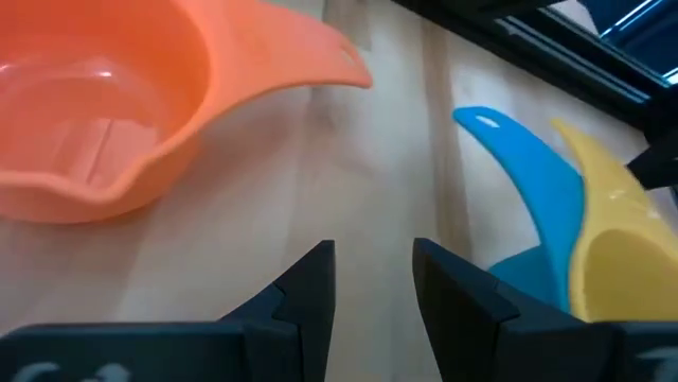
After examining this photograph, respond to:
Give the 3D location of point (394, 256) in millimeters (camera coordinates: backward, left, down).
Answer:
(-141, -22, 25)

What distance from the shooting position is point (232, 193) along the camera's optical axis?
122 millimetres

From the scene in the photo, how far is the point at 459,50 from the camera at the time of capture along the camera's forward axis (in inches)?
9.47

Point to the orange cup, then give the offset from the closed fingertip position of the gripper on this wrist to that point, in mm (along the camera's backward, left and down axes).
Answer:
[96,106], offset (-3, 91, -48)

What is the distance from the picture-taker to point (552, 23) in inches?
10.85

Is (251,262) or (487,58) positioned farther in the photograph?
(487,58)

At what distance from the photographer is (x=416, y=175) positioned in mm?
168

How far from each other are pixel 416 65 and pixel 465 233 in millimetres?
109

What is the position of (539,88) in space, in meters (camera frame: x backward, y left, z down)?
(-0.271, -0.158, -0.084)

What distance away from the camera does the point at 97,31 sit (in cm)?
11.2

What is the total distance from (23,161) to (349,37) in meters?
0.15

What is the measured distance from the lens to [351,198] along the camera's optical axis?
0.14 metres

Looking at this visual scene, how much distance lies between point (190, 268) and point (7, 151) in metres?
0.06

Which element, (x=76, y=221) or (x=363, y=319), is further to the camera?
(x=363, y=319)

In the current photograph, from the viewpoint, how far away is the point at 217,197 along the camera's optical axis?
0.390ft

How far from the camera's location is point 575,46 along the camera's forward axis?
289 millimetres

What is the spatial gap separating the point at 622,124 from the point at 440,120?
0.767ft

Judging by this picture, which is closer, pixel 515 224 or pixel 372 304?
pixel 372 304
